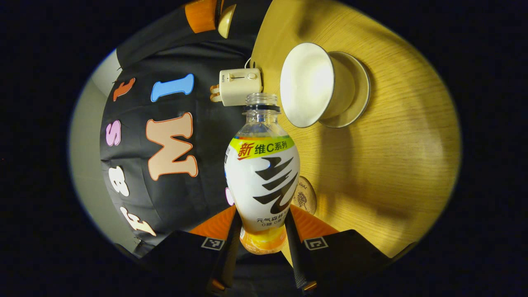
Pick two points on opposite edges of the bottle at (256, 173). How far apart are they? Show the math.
Actual span ≈ 5.2 cm
Edge pixels: (225, 173), (299, 173)
Span in the image = 299 - 225 = 74 px
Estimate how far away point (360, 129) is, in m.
0.11
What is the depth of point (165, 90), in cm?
60.6
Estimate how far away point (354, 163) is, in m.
0.12
